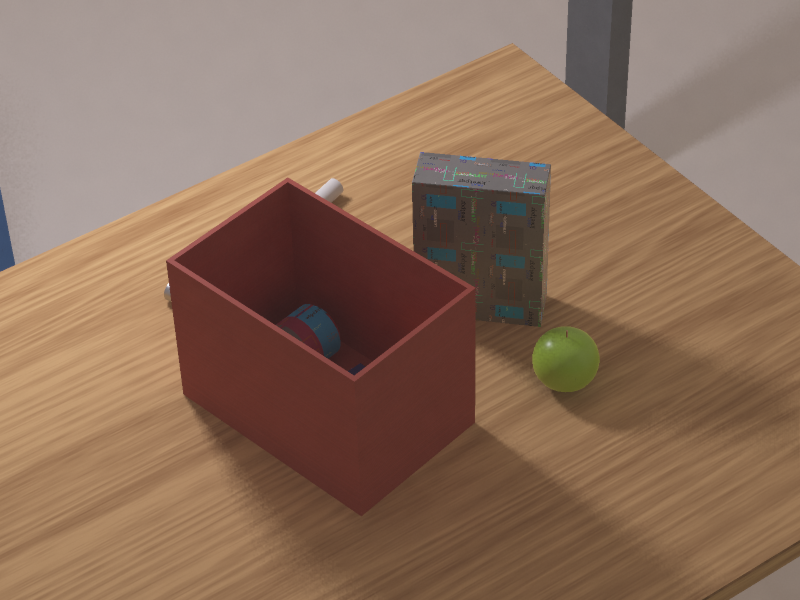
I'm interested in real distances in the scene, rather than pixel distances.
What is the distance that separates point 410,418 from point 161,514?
1.020 ft

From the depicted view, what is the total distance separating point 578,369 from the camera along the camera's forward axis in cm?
254.6

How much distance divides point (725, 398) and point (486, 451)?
11.96 inches

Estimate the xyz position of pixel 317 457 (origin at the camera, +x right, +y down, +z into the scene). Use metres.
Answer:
(-0.095, 0.182, 2.452)

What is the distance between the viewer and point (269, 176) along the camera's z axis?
2.910 meters

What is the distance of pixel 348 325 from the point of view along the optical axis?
2.632 meters

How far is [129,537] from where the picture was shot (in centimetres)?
243.8

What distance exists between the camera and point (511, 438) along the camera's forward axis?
2.539m

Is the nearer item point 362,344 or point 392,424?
point 392,424

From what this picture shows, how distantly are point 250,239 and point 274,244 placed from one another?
50 millimetres

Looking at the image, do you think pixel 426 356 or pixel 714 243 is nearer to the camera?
pixel 426 356

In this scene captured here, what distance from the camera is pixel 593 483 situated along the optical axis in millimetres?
2483

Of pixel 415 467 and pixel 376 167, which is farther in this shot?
pixel 376 167

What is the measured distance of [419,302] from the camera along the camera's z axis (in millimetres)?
2494

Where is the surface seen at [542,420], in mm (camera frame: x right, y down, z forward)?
(172, 145, 2560)

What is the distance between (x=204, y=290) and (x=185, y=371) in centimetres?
17.4

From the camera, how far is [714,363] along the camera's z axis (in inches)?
103.34
